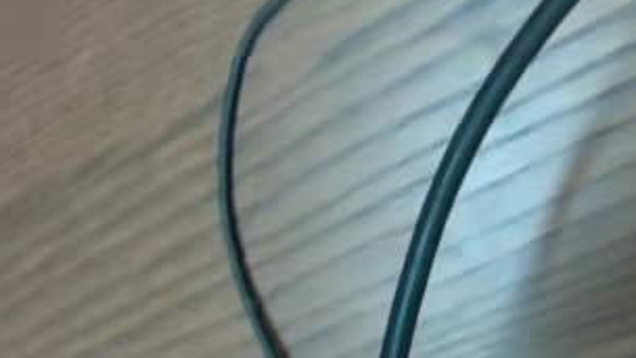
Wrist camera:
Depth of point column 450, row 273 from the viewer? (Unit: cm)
The depth is 20.8 centimetres.

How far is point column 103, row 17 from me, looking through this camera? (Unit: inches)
Depth: 10.0 inches.

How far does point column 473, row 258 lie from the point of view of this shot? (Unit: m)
I'd estimate 0.205 metres.

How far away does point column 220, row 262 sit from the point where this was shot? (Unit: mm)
It's roughly 239 millimetres from the lens.

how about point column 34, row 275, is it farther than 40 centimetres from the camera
Nope.

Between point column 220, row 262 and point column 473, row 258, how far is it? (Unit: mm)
Around 89 millimetres.

